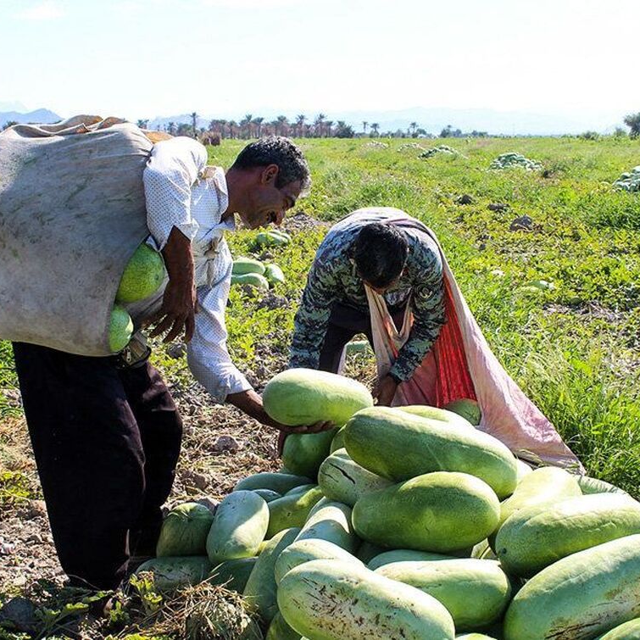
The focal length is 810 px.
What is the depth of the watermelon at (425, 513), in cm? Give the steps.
Endpoints: (351, 513), (500, 513)
True size ≈ 40.2 cm
Apparent size = 500 - 351 = 149 px
Distance from the camera = focal length * true size / apparent size = 810 * 40.2 / 149 = 218.5 cm
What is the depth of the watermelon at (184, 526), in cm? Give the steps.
Endpoints: (160, 529), (209, 529)
True size ≈ 17.1 cm
Apparent size = 209 - 160 = 49 px
Distance from the camera = focal length * true size / apparent size = 810 * 17.1 / 49 = 282.7 cm
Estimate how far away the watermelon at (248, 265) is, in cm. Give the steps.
Endpoints: (232, 267), (265, 267)
True size ≈ 30.5 cm
Apparent size = 265 - 232 = 33 px
Distance from the camera = focal length * true size / apparent size = 810 * 30.5 / 33 = 748.6 cm
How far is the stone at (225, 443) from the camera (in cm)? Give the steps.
Endpoints: (211, 446), (240, 446)
True size ≈ 14.6 cm
Apparent size = 240 - 211 = 29 px
Distance from the camera = focal length * true size / apparent size = 810 * 14.6 / 29 = 407.8 cm
